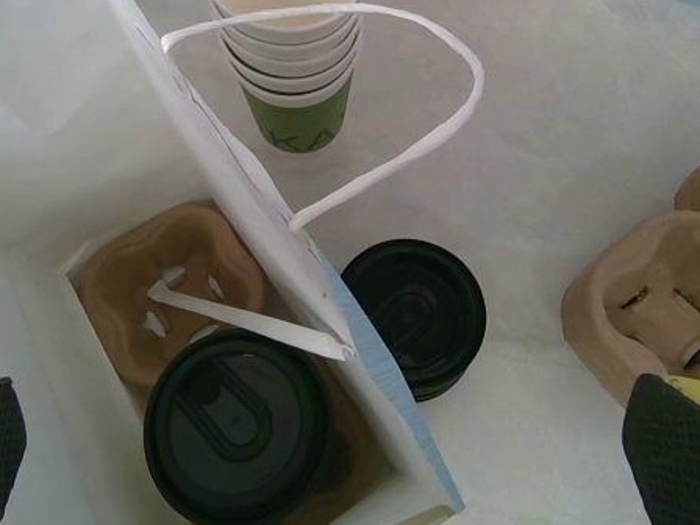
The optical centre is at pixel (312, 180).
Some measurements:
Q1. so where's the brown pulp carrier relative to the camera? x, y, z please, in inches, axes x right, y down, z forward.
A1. (-4.2, 2.5, 16.6)

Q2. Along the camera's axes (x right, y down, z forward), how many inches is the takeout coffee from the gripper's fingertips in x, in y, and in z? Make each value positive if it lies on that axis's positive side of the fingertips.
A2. (-1.4, 3.1, 7.1)

